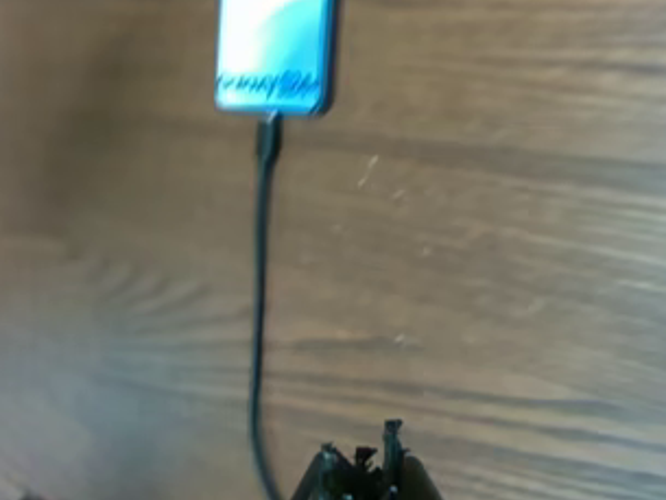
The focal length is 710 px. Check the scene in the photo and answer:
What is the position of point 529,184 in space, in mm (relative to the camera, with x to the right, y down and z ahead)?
(78, -26, 273)

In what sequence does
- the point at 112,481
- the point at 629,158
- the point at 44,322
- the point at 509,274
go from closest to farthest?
1. the point at 629,158
2. the point at 509,274
3. the point at 112,481
4. the point at 44,322

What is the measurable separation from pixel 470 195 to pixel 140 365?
252 mm

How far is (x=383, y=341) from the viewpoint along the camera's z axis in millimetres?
326

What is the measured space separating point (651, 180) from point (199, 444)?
290mm

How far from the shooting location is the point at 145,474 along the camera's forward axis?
451 millimetres

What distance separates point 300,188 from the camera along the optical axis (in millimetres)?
351

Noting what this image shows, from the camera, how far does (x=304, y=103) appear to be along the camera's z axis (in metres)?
0.334

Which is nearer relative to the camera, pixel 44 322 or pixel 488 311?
pixel 488 311

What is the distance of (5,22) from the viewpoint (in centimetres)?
52.3

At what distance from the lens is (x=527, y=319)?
27.9 centimetres

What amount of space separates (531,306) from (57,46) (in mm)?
367

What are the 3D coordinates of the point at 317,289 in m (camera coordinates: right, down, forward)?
(-0.007, 0.019, 0.349)

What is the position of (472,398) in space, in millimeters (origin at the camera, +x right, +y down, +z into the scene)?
(59, 63, 298)

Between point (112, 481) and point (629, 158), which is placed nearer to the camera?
point (629, 158)

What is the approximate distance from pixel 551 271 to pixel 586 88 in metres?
0.071

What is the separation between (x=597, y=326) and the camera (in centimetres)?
26.1

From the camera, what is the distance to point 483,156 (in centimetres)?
28.6

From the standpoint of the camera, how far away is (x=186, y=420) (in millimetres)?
422

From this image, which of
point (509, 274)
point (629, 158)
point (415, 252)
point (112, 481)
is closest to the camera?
point (629, 158)

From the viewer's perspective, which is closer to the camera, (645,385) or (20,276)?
(645,385)

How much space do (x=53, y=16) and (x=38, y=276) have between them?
0.590 ft

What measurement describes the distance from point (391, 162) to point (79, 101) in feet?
0.824
